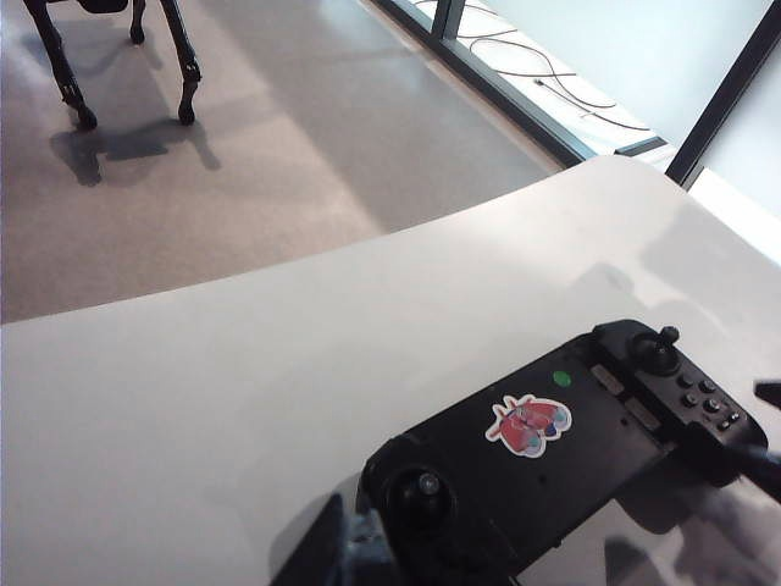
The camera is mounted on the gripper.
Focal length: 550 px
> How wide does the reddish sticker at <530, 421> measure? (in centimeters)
3.6 centimeters.
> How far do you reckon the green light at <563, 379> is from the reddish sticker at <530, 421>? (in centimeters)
3.9 centimeters.
